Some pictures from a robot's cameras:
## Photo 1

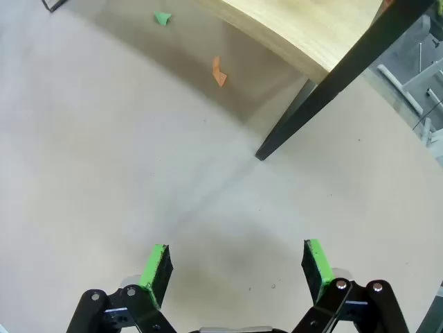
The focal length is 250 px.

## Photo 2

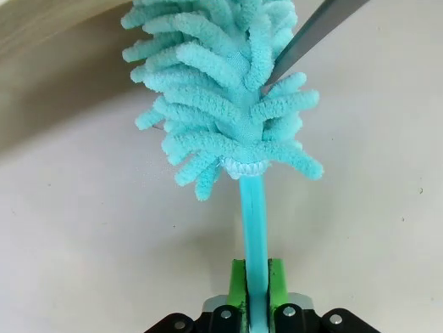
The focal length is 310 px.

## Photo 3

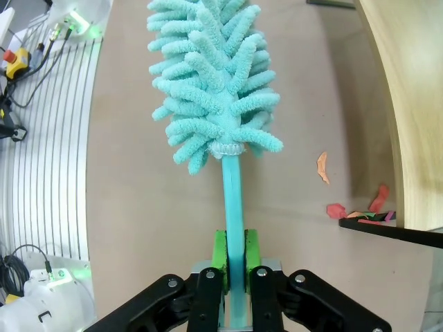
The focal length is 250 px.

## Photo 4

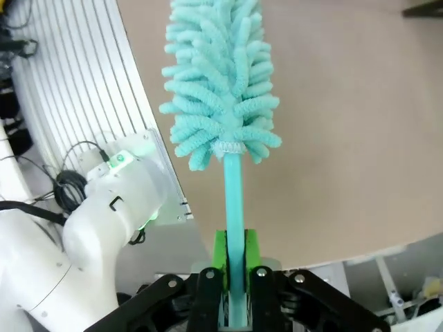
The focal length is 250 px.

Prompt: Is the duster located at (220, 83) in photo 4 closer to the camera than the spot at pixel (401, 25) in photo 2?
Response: Yes.

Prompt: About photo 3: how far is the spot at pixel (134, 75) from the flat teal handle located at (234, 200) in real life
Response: Approximately 0.352 metres.

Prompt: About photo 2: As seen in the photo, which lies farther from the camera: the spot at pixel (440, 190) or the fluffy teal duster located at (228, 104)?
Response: The spot at pixel (440, 190).

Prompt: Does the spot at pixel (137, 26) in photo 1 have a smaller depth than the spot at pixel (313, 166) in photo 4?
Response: Yes.

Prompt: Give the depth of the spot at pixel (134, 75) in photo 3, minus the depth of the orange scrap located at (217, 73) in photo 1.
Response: 0.106 metres.

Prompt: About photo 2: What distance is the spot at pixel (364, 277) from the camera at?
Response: Approximately 0.208 metres.

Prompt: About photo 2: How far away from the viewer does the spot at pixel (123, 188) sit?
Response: Approximately 0.193 metres.

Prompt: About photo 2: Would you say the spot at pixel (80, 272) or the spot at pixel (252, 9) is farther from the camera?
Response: The spot at pixel (80, 272).

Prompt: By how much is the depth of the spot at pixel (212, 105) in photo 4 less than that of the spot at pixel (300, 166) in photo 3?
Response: 0.229 metres.

